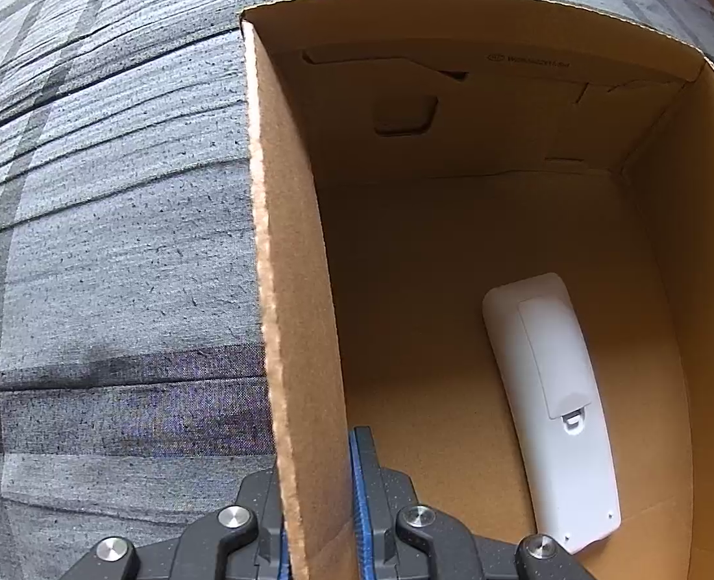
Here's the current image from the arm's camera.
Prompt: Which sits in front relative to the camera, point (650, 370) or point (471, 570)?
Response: point (471, 570)

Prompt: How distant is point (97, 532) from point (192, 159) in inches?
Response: around 8.8 inches

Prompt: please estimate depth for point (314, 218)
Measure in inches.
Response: around 4.7 inches

